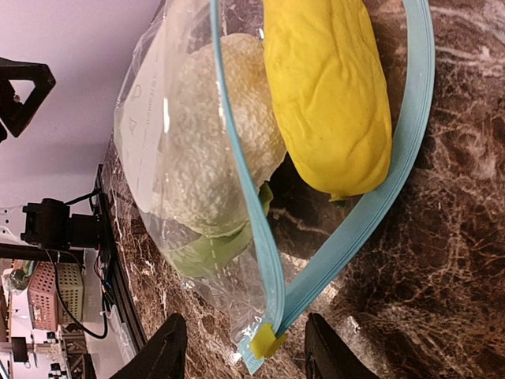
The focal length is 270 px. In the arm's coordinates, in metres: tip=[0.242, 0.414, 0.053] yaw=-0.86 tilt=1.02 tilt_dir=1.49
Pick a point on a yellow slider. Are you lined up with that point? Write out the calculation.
Yellow slider: pixel (266, 342)
Where the gripper would land, going straight down: (255, 324)
Offset right in the picture ≈ 0.006 m
Offset up in the picture ≈ -0.007 m
Picture right, in the arm's axes = (cos(yaw), sin(yaw)) = (cos(-0.86), sin(-0.86)) = (0.652, -0.758)
Picture up, in the arm's axes = (-sin(yaw), cos(yaw)) = (0.758, 0.652)
Move = offset right · picture right + offset up · picture up = 0.006 · (0.652, -0.758) + (-0.007) · (0.758, 0.652) = (-0.001, -0.009) m
Target = tip + move = (0.242, 0.414) + (-0.001, -0.009) = (0.241, 0.405) m
Distance to move = √((-0.001)² + (-0.009)²) = 0.009 m
Lined up (within 0.02 m)? 0.009 < 0.02, so yes
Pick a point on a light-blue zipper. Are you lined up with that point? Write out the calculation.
Light-blue zipper: pixel (241, 166)
Where the gripper would land, going straight down: (255, 324)
Offset right in the picture ≈ 0.008 m, ignoring height (the point only appears left of the landing spot because of the viewpoint)
Offset up in the picture ≈ 0.059 m
Picture right, in the arm's axes = (cos(yaw), sin(yaw)) = (cos(-0.86), sin(-0.86)) = (0.652, -0.758)
Picture up, in the arm's axes = (-sin(yaw), cos(yaw)) = (0.758, 0.652)
Move = offset right · picture right + offset up · picture up = 0.008 · (0.652, -0.758) + 0.059 · (0.758, 0.652) = (0.050, 0.032) m
Target = tip + move = (0.242, 0.414) + (0.050, 0.032) = (0.292, 0.446) m
Distance to move = √(0.050² + 0.032²) = 0.059 m
Lined up (within 0.02 m)? 0.059 ≥ 0.02, so no
